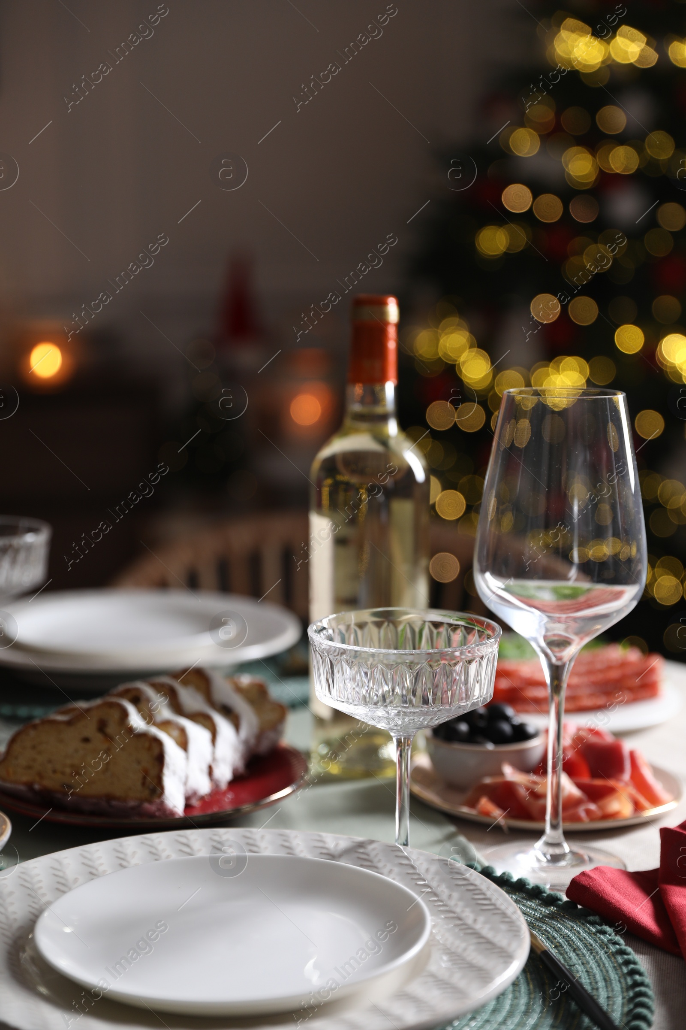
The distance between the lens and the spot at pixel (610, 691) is 1.023 m.
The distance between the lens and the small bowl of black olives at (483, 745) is 0.889 m.
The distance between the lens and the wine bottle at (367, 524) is 0.944 m.
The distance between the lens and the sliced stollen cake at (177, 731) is 0.848 m.
